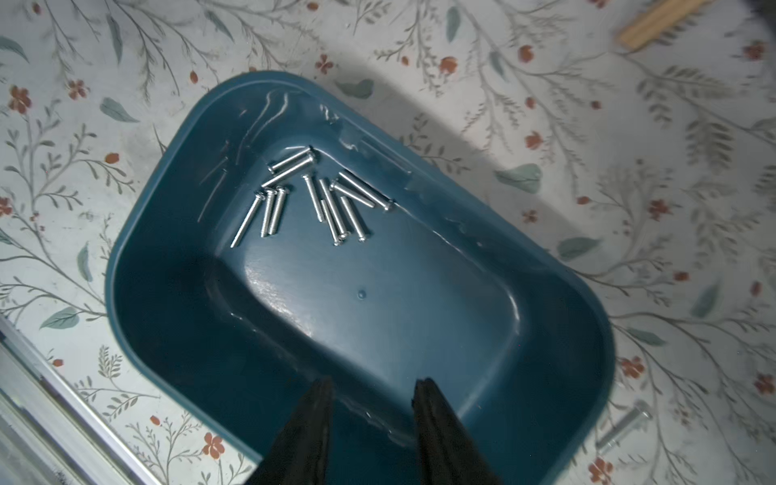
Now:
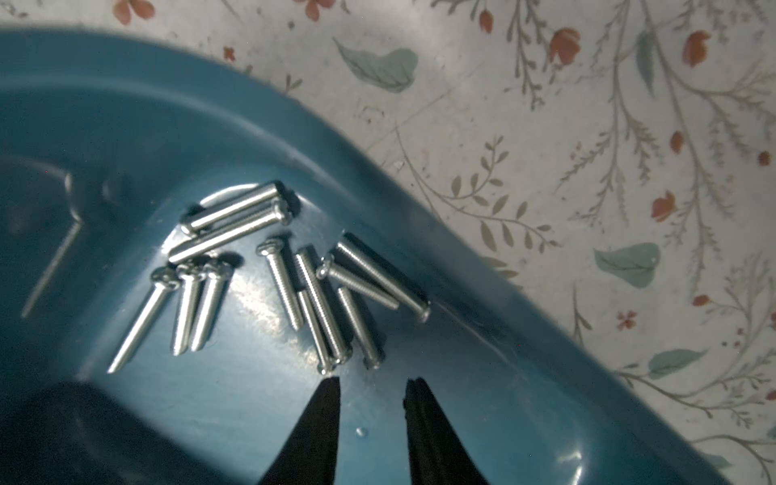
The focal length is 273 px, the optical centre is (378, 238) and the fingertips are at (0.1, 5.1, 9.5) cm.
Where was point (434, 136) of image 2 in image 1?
[386, 117]
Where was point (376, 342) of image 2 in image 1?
[363, 225]
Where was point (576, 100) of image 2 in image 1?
[461, 89]
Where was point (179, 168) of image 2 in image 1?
[267, 139]
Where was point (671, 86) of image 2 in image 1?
[517, 74]
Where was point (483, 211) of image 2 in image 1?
[419, 153]
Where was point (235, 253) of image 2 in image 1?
[291, 184]
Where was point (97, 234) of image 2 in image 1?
[231, 176]
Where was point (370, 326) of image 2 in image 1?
[359, 217]
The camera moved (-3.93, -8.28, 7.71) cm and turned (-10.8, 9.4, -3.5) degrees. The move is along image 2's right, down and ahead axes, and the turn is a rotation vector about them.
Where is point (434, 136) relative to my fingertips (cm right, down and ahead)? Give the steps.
Match in image 1: (386, 117)
Lens distortion: small, but non-square pixels can throw off triangulation
Depth by eye ~ 10.0 cm
Right of the camera ~ 2.1 cm
Down from the camera ~ -3.5 cm
From the fingertips = (right, down, depth) - fingertips = (2.1, -3.5, 10.0) - (0.1, 5.1, 9.5) = (2.0, -8.6, 0.5) cm
Between the fingers? no
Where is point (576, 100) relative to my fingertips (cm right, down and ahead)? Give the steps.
Match in image 1: (461, 89)
Lens distortion: small
With the camera's turn undone = (461, 89) rotated by (10.8, -9.4, 3.5) degrees = (433, 27)
Shift in x = 433 - 576 = -143 px
Pixels from centre = 433 - 378 = 55 px
Depth = (focal length * move right - pixels from centre * move ahead) / shift = (273 * (-3.93) - 55 * 7.71) / (-143) = (-1072.89 - 424.05) / (-143) = -1496.94 / (-143) = 10.5 cm
Right of the camera ~ 7.7 cm
Down from the camera ~ -4.9 cm
From the fingertips = (right, down, depth) - fingertips = (7.7, -4.9, 10.5) - (0.1, 5.1, 9.5) = (7.6, -10.0, 1.0) cm
Between the fingers? no
